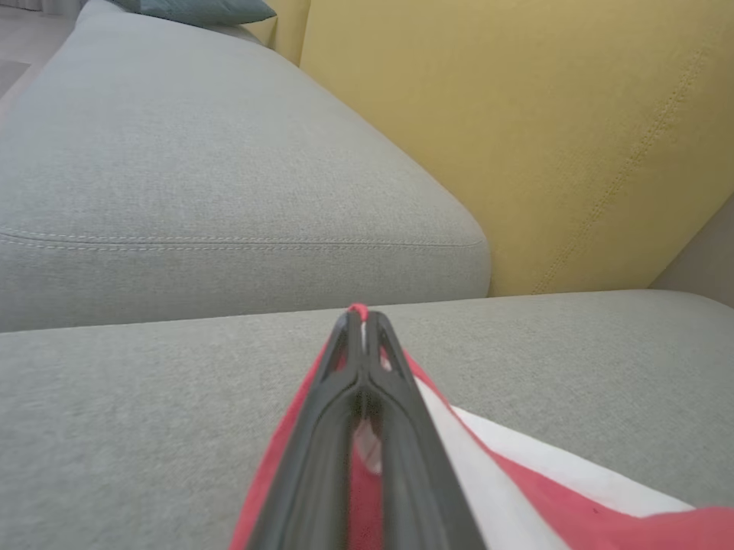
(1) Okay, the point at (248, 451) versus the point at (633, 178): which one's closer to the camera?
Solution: the point at (248, 451)
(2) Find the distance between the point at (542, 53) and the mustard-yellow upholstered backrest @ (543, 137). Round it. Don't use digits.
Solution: eleven centimetres
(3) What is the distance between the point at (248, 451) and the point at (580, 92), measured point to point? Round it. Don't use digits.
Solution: fifty-one centimetres
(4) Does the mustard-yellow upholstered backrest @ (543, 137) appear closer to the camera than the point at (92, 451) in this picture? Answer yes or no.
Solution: no
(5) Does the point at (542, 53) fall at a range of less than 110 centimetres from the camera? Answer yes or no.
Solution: yes
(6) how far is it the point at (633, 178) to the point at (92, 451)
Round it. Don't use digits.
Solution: fifty-three centimetres
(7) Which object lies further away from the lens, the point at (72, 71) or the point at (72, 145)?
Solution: the point at (72, 71)
